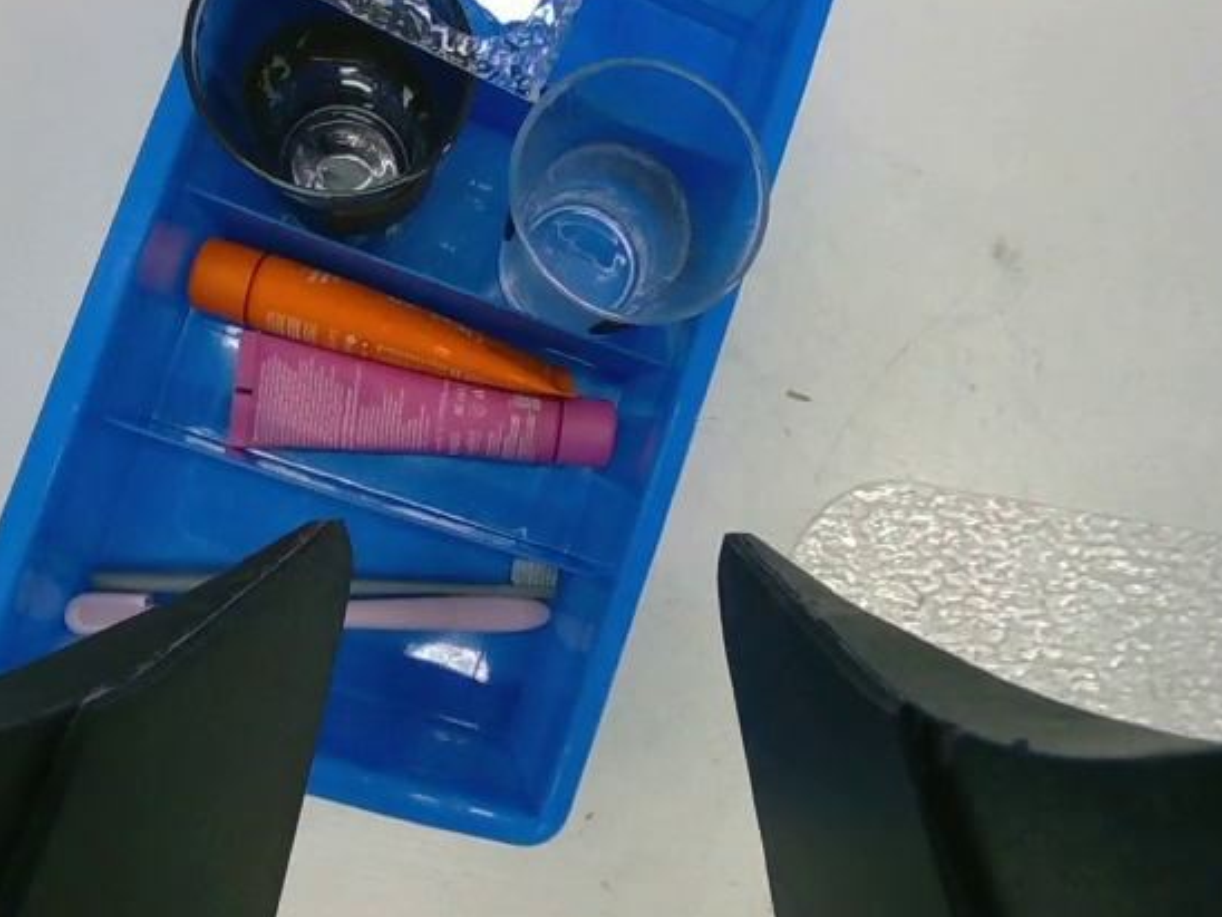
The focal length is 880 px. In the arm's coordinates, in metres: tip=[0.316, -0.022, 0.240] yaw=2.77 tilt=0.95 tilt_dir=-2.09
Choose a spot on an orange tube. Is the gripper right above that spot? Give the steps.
Orange tube: at (248, 286)
Going straight down, the gripper lands at: (443, 514)
Error right in the picture ≈ -0.074 m
Error up in the picture ≈ 0.084 m
Picture right, in the arm's axes = (cos(yaw), sin(yaw)) = (cos(2.77), sin(2.77)) = (-0.932, 0.363)
Picture up, in the arm's axes = (-sin(yaw), cos(yaw)) = (-0.363, -0.932)
Move = error right × picture right + error up × picture up = -0.074 × (-0.932, 0.363) + 0.084 × (-0.363, -0.932) = (0.038, -0.105) m
Goal = tip + move = (0.316, -0.022) + (0.038, -0.105) = (0.354, -0.127) m
Distance to move = √(0.038² + (-0.105)²) = 0.112 m
Lined up (within 0.02 m)? 0.112 ≥ 0.02, so no
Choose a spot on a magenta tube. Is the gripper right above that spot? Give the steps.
Magenta tube: at (299, 393)
Going straight down, the gripper lands at: (443, 514)
Error right in the picture ≈ -0.057 m
Error up in the picture ≈ 0.047 m
Picture right, in the arm's axes = (cos(yaw), sin(yaw)) = (cos(2.77), sin(2.77)) = (-0.932, 0.363)
Picture up, in the arm's axes = (-sin(yaw), cos(yaw)) = (-0.363, -0.932)
Move = error right × picture right + error up × picture up = -0.057 × (-0.932, 0.363) + 0.047 × (-0.363, -0.932) = (0.036, -0.064) m
Goal = tip + move = (0.316, -0.022) + (0.036, -0.064) = (0.352, -0.086) m
Distance to move = √(0.036² + (-0.064)²) = 0.073 m
Lined up (within 0.02 m)? 0.073 ≥ 0.02, so no
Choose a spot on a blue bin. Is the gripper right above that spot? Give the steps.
Blue bin: at (462, 732)
Going straight down, the gripper lands at: (443, 514)
Error right in the picture ≈ 0.010 m
Error up in the picture ≈ -0.088 m
Picture right, in the arm's axes = (cos(yaw), sin(yaw)) = (cos(2.77), sin(2.77)) = (-0.932, 0.363)
Picture up, in the arm's axes = (-sin(yaw), cos(yaw)) = (-0.363, -0.932)
Move = error right × picture right + error up × picture up = 0.010 × (-0.932, 0.363) + (-0.088) × (-0.363, -0.932) = (0.023, 0.086) m
Goal = tip + move = (0.316, -0.022) + (0.023, 0.086) = (0.339, 0.064) m
Distance to move = √(0.023² + 0.086²) = 0.089 m
Lined up (within 0.02 m)? 0.089 ≥ 0.02, so no
